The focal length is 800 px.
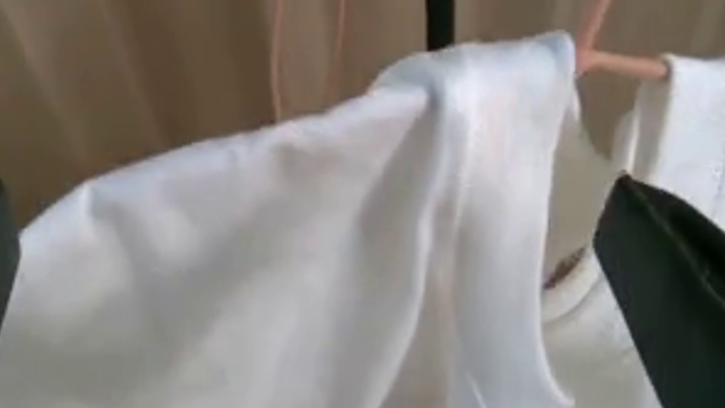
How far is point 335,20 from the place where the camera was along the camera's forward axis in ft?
2.549

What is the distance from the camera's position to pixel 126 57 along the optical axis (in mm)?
680

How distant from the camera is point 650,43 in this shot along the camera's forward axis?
3.989 ft

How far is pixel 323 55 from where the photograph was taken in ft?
2.596

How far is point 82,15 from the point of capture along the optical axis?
62.1 cm

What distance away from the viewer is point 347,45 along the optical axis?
0.813 m

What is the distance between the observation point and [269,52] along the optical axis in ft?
2.418
